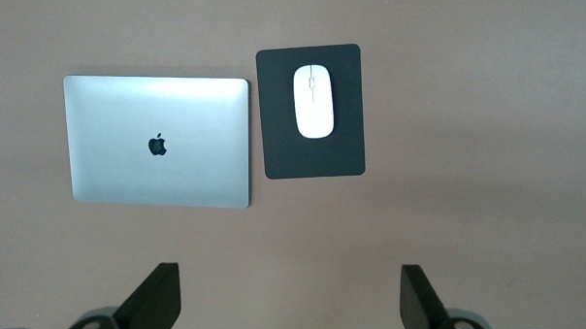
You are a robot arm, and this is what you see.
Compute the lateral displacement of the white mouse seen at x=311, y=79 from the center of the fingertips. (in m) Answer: The off-center distance of the white mouse seen at x=311, y=79 from the gripper centerline is 0.007 m to the right.
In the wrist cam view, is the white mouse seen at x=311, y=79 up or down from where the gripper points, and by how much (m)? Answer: Viewed through the wrist-mounted camera, the white mouse seen at x=311, y=79 is displaced vertically from the gripper's boresight by 0.121 m up.
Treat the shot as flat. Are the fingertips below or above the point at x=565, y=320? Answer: The fingertips appear above the point at x=565, y=320 in the shot.
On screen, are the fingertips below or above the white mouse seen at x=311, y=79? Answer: In the image, the fingertips are below the white mouse seen at x=311, y=79.
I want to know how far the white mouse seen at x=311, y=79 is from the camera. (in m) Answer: The distance from the camera to the white mouse seen at x=311, y=79 is 0.572 m.
